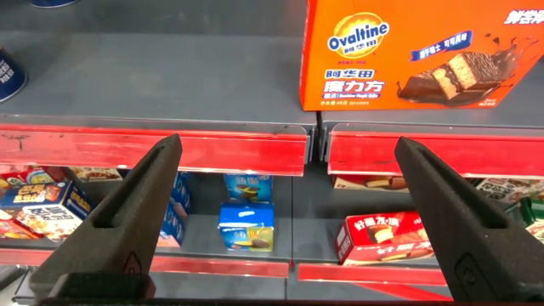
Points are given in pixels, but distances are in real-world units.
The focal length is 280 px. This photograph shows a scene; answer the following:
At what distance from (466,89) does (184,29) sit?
31.2 centimetres

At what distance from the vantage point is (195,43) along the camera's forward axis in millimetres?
326

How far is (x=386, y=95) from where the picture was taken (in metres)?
0.233

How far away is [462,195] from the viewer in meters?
0.089

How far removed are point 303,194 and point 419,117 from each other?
453 millimetres

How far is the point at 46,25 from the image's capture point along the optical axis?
1.167ft

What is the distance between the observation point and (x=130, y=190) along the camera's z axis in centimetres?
9.1

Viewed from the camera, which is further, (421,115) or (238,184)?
(238,184)

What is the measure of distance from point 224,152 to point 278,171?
2.02 inches

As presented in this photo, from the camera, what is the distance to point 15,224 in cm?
55.2

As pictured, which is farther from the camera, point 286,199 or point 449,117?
point 286,199

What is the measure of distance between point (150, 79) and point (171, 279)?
2.146 ft

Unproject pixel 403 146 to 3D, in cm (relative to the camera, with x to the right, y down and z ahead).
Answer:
(5.6, -0.2, 11.8)

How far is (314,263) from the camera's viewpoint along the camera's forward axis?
57.9cm

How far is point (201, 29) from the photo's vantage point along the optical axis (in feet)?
1.135

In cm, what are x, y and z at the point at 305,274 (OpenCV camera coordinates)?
(7.4, 26.2, 59.1)

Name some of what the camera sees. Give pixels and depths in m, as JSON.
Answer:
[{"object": "orange box", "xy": [425, 55], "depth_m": 0.203}]

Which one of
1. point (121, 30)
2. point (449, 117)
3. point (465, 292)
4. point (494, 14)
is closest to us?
point (465, 292)
